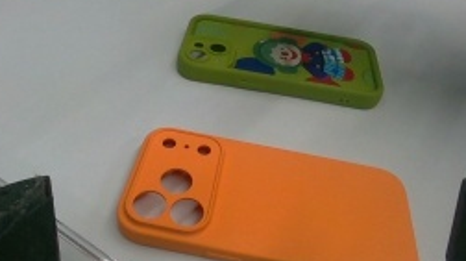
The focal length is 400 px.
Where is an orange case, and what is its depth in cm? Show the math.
Position in the image: (269, 211)
Edges: (128, 180), (415, 236)
Apparent size = √((415 - 128)² + (236 - 180)²) = 292 px
Actual size ≈ 15.3 cm
Depth = focal length · actual size / apparent size = 400 · 15.3 / 292 = 21.0 cm
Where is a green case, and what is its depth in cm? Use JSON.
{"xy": [282, 62], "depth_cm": 30.2}
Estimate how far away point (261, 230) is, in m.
0.202
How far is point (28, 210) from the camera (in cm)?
7.5
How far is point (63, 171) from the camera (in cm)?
22.8
